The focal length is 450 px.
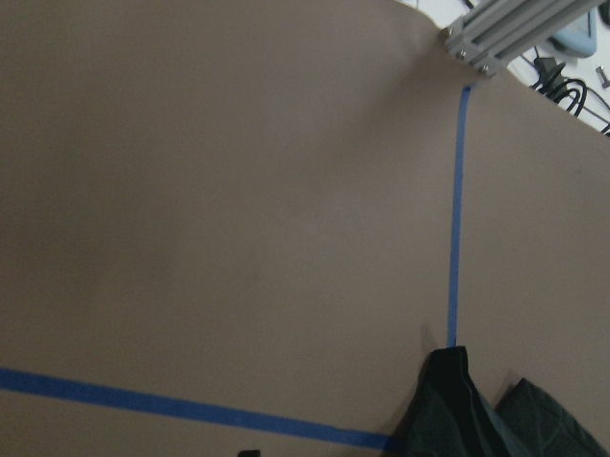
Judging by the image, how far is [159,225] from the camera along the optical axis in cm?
27.4

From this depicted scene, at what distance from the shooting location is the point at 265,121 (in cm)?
32.9

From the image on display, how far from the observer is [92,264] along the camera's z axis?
9.90 inches

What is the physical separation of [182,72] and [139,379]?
201mm

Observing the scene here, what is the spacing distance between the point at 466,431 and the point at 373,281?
0.428 feet

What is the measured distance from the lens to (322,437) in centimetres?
28.4

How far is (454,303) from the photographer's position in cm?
36.4

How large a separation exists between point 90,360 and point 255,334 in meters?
0.094

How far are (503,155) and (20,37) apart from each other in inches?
16.39

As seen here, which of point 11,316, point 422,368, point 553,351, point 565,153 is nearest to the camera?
point 11,316

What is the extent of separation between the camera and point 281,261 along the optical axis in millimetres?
305

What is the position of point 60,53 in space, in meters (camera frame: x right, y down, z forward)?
(-0.150, -0.107, 0.273)

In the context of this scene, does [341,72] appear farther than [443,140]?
No

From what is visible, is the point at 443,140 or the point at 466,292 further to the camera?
the point at 443,140

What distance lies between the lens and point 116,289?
0.833 feet

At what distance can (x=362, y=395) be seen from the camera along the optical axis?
304mm

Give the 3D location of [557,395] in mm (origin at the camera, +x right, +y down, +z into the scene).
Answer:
(225, 149, 395)

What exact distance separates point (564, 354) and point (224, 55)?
1.296 feet

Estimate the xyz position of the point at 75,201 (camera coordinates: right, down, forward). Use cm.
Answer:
(-13.1, -1.5, 25.6)

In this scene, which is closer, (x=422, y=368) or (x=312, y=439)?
(x=312, y=439)

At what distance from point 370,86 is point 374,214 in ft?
0.392

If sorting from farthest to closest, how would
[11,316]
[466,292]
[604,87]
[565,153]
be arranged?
1. [604,87]
2. [565,153]
3. [466,292]
4. [11,316]

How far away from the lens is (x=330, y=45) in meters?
0.381
